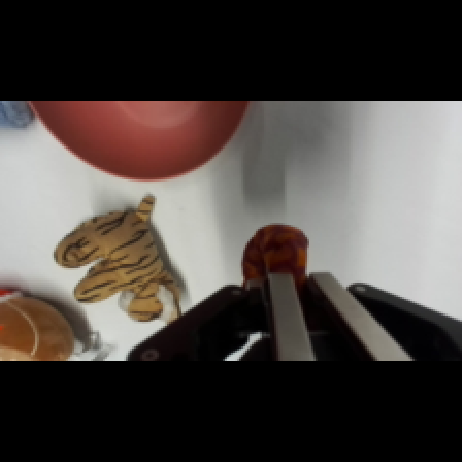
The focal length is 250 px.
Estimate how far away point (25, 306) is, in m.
0.27
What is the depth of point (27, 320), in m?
0.26
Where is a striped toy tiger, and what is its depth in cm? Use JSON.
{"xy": [116, 258], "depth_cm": 23.0}
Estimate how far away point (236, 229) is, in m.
0.27
